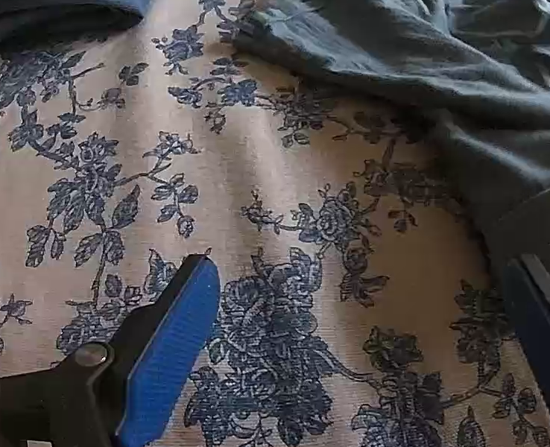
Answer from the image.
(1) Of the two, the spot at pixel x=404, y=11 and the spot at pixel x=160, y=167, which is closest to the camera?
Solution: the spot at pixel x=160, y=167
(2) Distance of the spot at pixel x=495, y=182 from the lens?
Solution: about 165 millimetres
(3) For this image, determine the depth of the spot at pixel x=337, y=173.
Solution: about 186 millimetres
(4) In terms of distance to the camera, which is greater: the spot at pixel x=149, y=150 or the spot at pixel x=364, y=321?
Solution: the spot at pixel x=149, y=150
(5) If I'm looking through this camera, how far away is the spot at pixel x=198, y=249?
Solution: about 163 millimetres
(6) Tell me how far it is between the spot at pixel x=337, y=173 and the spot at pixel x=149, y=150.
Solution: about 80 millimetres
